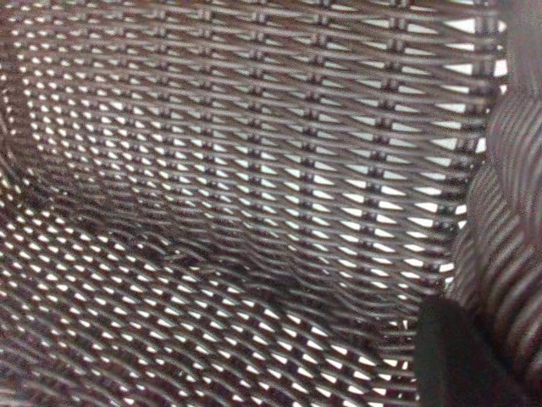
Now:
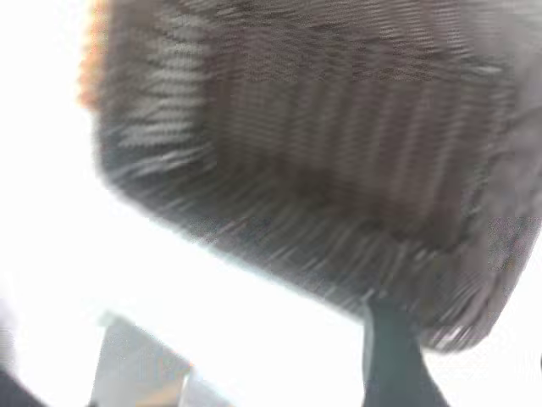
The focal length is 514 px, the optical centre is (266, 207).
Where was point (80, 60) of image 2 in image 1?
out of view
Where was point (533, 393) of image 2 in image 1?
out of view
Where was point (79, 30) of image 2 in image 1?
out of view
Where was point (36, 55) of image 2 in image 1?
out of view
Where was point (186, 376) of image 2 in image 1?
out of view
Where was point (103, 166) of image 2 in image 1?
out of view
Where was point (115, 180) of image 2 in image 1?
out of view
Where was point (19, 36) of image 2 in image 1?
out of view
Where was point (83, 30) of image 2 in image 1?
out of view
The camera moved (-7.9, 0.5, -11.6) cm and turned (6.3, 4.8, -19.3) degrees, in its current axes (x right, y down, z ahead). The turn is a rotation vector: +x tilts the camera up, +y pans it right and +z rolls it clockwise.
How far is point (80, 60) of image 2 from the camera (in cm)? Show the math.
Match in image 1: out of view, so can't triangulate
Depth by eye ≈ 51.6 cm
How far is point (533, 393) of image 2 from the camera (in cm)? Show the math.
Match in image 1: out of view, so can't triangulate
Depth by eye ≈ 34.7 cm
